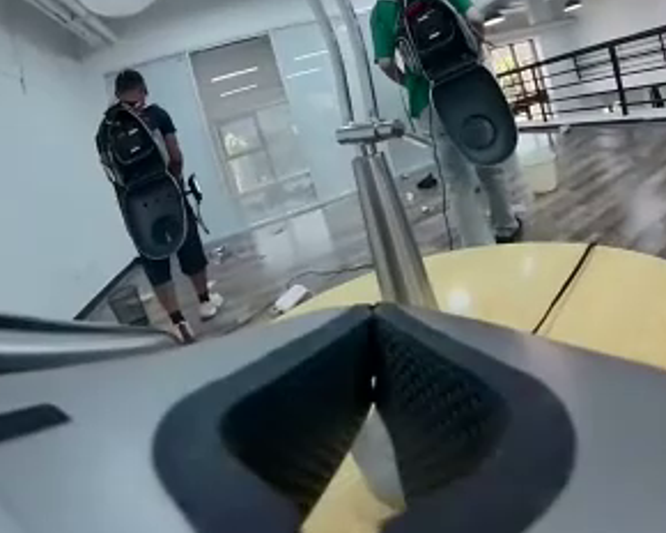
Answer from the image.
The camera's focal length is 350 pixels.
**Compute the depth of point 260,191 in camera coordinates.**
The depth is 442.2 cm.

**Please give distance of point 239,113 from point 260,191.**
Roughly 104.5 cm.

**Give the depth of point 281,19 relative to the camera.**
368.0 cm from the camera.

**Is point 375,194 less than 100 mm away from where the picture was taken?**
No.

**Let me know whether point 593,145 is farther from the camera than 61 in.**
Yes.

